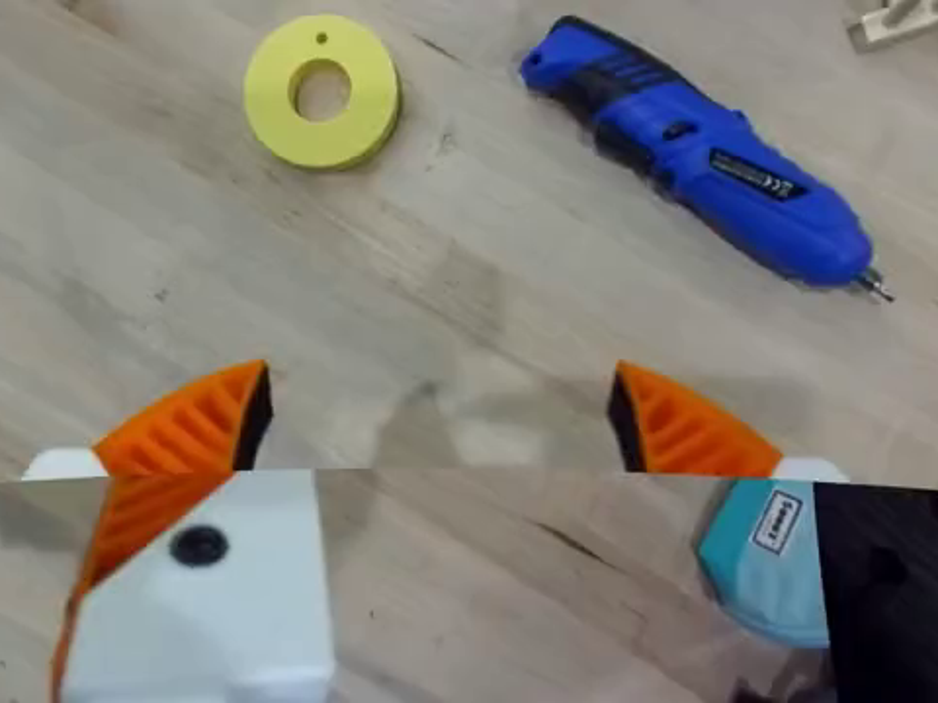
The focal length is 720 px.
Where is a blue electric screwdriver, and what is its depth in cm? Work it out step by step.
Location: (682, 139)
Edges: (544, 41), (882, 281)
Span in the image = √((882 - 544)² + (281 - 41)²) = 415 px
Actual span ≈ 22.3 cm
Depth = focal length · actual span / span in the image = 720 · 22.3 / 415 = 38.7 cm
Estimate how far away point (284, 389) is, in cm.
41.7
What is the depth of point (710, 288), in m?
0.40
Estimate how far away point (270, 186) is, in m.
0.42
